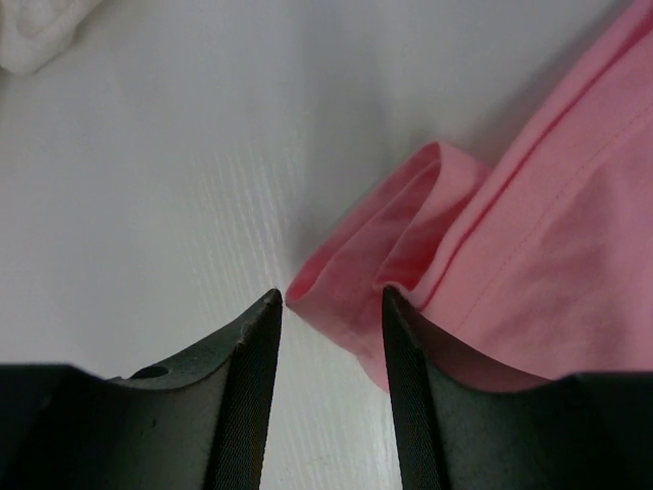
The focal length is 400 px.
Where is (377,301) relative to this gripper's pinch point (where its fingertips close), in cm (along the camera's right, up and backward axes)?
(1.8, -0.2, -0.1)

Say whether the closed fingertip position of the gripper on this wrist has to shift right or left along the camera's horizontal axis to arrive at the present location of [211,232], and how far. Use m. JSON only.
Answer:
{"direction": "left", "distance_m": 0.048}

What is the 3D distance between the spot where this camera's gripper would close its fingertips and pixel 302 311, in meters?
0.02

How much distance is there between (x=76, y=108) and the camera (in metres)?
0.15

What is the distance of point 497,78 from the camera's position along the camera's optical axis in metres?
0.12

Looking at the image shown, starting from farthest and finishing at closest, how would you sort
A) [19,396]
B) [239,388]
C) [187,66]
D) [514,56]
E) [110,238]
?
[110,238] > [187,66] > [514,56] > [239,388] > [19,396]

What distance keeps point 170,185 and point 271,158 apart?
4.5 cm

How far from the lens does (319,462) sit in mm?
202

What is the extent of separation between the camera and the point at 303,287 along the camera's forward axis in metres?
0.16

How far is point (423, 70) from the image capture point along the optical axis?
127 millimetres

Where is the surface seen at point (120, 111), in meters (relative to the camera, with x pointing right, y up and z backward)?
(-0.081, 0.052, -0.152)

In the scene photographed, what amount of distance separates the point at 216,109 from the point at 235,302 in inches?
3.15

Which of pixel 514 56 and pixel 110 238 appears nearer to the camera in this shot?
pixel 514 56

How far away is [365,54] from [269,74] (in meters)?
0.03

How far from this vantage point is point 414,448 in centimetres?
8.7

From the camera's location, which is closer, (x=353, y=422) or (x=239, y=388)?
(x=239, y=388)

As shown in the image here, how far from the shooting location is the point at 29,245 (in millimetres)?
186

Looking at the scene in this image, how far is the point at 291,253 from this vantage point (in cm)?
16.0

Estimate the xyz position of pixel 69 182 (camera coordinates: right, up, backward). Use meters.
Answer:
(-0.112, 0.027, -0.168)

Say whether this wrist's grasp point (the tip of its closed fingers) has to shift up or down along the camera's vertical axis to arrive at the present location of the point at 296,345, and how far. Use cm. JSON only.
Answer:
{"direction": "down", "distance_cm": 2.5}

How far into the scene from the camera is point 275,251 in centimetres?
16.2

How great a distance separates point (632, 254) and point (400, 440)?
9.8 cm

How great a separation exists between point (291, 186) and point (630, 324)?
0.423 ft

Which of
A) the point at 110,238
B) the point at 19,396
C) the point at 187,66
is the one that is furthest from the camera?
the point at 110,238

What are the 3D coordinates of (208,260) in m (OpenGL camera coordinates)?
(-0.052, -0.006, -0.169)

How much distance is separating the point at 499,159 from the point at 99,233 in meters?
0.17
